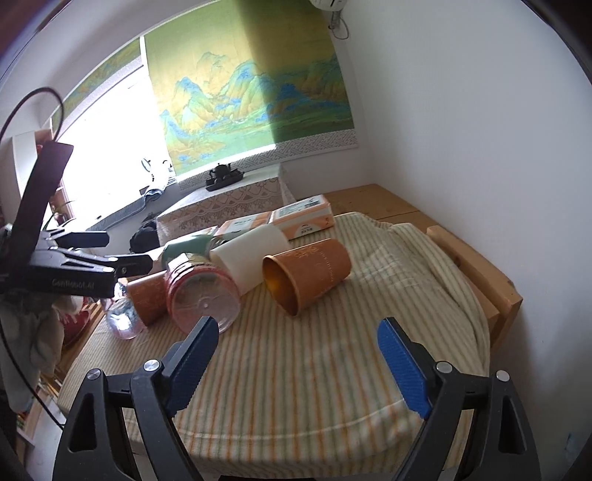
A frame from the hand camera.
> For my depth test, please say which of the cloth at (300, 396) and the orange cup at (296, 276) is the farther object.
The orange cup is more distant.
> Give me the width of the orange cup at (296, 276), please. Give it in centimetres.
Roughly 5.8cm.
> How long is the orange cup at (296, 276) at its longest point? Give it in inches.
I'd guess 4.0in.
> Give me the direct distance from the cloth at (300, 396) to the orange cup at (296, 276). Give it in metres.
Looks like 0.112m.
